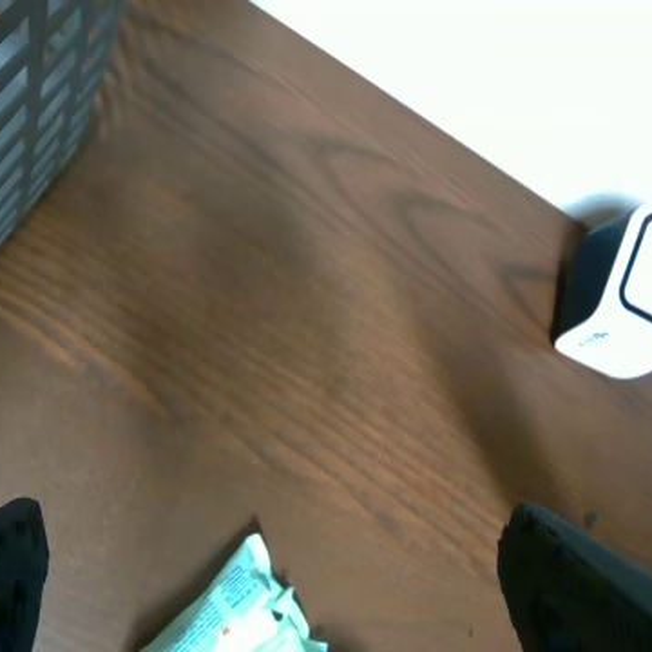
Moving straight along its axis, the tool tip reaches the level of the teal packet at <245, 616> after 15.5 cm.
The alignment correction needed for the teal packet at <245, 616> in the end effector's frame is 1.2 cm left and 22.2 cm down.
